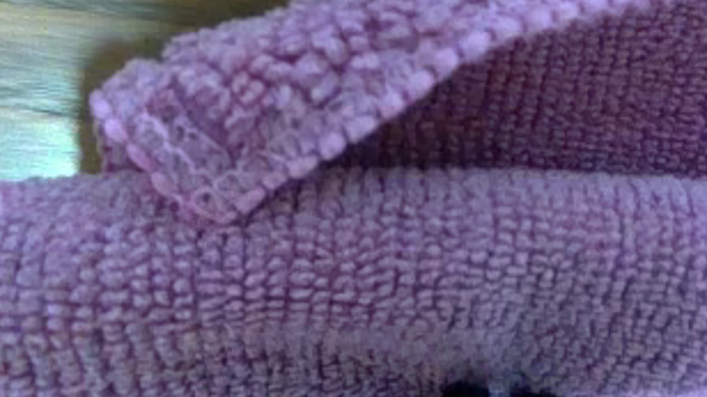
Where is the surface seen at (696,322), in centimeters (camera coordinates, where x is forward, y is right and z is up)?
(7.2, 3.5, -1.3)

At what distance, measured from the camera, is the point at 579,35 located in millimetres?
73

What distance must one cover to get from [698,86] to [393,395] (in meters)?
0.047

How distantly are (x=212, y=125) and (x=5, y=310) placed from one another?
0.081 ft

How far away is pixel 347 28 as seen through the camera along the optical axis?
0.069m

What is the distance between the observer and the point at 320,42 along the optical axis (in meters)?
0.069

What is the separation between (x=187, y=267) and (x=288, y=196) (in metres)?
0.011

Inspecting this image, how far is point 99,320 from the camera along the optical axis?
7.4 cm

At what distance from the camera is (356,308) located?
73mm

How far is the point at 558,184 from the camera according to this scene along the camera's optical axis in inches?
2.91

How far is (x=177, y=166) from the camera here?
72mm

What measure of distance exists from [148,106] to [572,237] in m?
0.042

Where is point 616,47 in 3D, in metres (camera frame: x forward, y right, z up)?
(0.074, 0.027, 0.016)

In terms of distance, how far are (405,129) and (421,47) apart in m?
0.013

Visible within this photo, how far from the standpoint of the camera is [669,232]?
0.072m

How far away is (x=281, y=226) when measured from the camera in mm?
73

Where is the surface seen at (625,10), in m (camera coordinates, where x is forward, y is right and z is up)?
(0.068, 0.026, 0.018)
